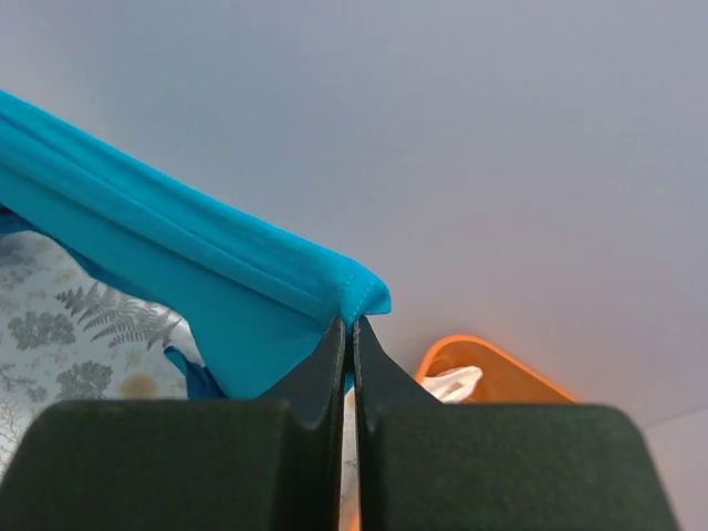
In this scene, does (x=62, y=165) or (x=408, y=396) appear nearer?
(x=408, y=396)

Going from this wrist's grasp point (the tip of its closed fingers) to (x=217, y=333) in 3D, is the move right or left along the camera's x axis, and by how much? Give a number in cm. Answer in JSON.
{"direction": "left", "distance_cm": 4.9}

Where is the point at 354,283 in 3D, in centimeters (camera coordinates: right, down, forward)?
(0.0, 0.4, 14.3)

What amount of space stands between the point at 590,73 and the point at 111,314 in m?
0.596

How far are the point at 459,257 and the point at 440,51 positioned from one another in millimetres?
212

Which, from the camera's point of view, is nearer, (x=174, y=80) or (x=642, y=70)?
(x=642, y=70)

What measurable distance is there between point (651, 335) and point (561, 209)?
0.172m

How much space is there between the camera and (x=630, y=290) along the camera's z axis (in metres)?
0.417

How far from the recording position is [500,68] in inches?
13.68

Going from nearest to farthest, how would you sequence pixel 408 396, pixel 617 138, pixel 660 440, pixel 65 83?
pixel 408 396 → pixel 617 138 → pixel 660 440 → pixel 65 83

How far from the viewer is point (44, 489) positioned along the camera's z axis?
0.099ft

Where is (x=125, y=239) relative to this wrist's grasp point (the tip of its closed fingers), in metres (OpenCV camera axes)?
(-0.081, -0.030, 0.006)

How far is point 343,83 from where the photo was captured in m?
0.413

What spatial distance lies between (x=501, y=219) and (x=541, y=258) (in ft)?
0.191

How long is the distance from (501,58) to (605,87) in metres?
0.081

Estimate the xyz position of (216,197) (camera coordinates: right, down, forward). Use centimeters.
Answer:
(-18.8, -9.9, 59.0)

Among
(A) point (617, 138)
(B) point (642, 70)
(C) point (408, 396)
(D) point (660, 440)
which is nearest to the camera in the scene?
(C) point (408, 396)

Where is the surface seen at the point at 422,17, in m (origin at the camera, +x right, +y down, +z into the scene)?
(0.055, -0.205, 0.349)

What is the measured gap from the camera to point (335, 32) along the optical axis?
38.6 cm

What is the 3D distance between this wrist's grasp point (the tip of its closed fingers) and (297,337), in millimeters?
20

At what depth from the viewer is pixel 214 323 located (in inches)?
6.28

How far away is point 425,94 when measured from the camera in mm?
385

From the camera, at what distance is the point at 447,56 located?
1.177 ft

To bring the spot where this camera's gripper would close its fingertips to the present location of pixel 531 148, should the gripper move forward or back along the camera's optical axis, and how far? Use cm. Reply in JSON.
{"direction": "forward", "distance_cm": 22.6}

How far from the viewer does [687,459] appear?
1.475ft

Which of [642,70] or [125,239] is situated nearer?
[125,239]

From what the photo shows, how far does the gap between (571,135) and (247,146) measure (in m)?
0.344
